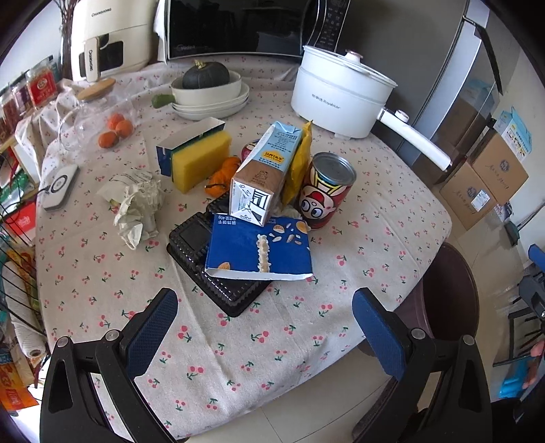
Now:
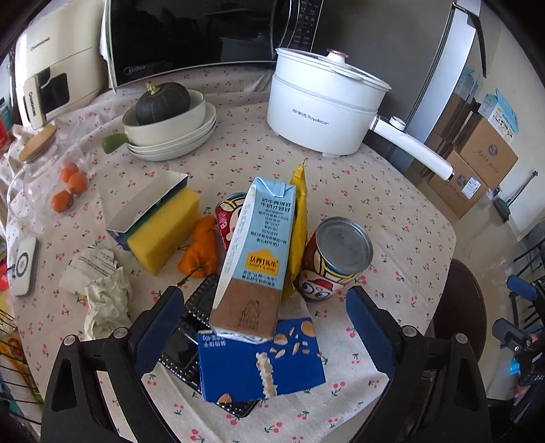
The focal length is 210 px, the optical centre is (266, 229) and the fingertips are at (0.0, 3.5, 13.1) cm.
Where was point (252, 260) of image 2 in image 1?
[266, 154]
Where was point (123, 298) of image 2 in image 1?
[157, 197]
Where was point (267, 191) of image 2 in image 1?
[282, 129]
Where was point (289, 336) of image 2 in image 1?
[285, 228]
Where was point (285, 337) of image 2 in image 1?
[282, 228]
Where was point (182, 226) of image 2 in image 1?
[215, 155]
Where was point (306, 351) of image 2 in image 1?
[298, 243]
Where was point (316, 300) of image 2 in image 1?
[312, 220]
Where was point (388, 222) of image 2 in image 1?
[385, 192]
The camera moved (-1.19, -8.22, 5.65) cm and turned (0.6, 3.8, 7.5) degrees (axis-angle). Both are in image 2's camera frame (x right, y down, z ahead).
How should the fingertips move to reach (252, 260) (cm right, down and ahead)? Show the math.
Same point in image 1: (266, 154)
Lens distortion: small
Without the rotation = (266, 154) rotated by (-0.6, -3.8, -7.5) degrees = (242, 158)
Shift in y = 158 - 260 = -102 px
Pixels from centre = 158 - 229 = -71 px
Depth = (focal length × move down - pixels from centre × move ahead) / shift = (210 × (-8.22) - (-71) × 5.65) / (-102) = (-1726.2 - (-401.15)) / (-102) = -1325.05 / (-102) = 13.0 cm
Right of the camera = (x - centre x) × depth / focal length = (252 - 266) × 13.0 / 210 = -0.9 cm
Down from the camera = (y - centre y) × depth / focal length = (260 - 229) × 13.0 / 210 = 1.9 cm
From the fingertips = (right, down, depth) - fingertips = (-0.9, 1.9, 13.0) - (0.0, 3.5, 13.1) = (-0.9, -1.6, -0.1) cm
If I closed now, would that point be between the fingertips? maybe
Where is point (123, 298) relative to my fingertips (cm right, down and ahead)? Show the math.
Same point in image 1: (157, 197)
Lens distortion: too large to triangulate
Estimated depth ≈ 15.2 cm
Right of the camera ≈ -13.2 cm
Down from the camera ≈ 6.3 cm
From the fingertips = (right, down, depth) - fingertips = (-13.2, 6.3, 15.2) - (0.0, 3.5, 13.1) = (-13.2, 2.8, 2.1) cm
If I closed now, would that point be between the fingertips? no
